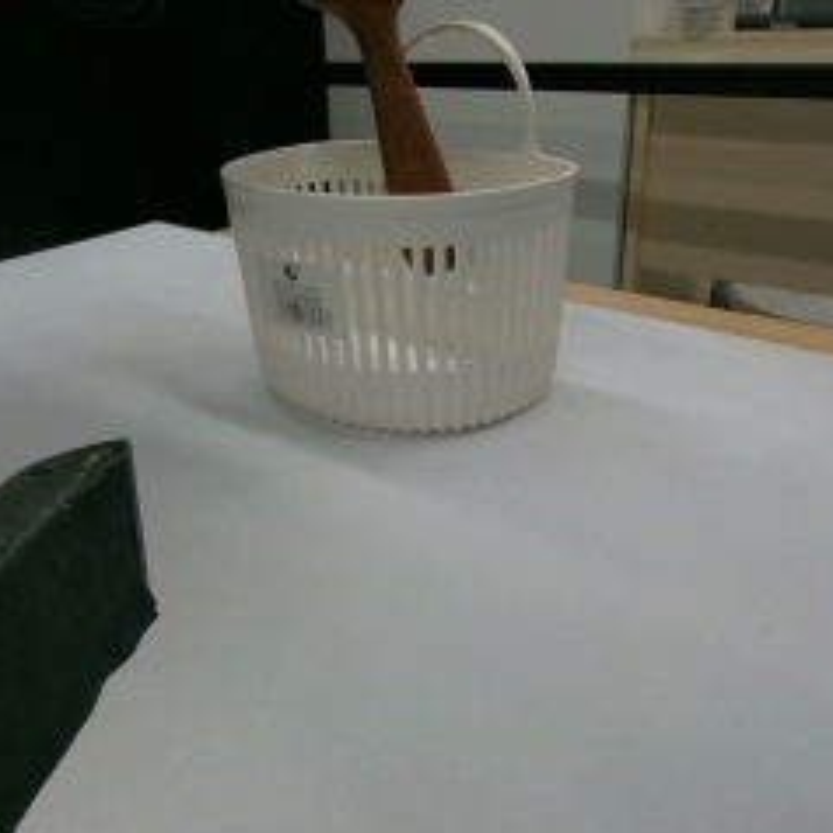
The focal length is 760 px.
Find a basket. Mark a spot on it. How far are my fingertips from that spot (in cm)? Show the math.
Where the fingertips would meet: at (488, 477), depth ≈ 11.2 cm
Basket: at (400, 285), depth ≈ 29.0 cm
Forward = object depth - fingertip depth = 29.0 - 11.2 = 17.8 cm
Right of the fingertips ≈ -1.9 cm
Down from the fingertips ≈ -6.0 cm
Distance = sqrt(forward^2 + right^2 + down^2) = sqrt(17.8^2 + (-1.9)^2 + (-6.0)^2) = 18.9 cm
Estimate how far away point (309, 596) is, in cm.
23.8
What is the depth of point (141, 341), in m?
0.435
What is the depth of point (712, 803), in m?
0.172
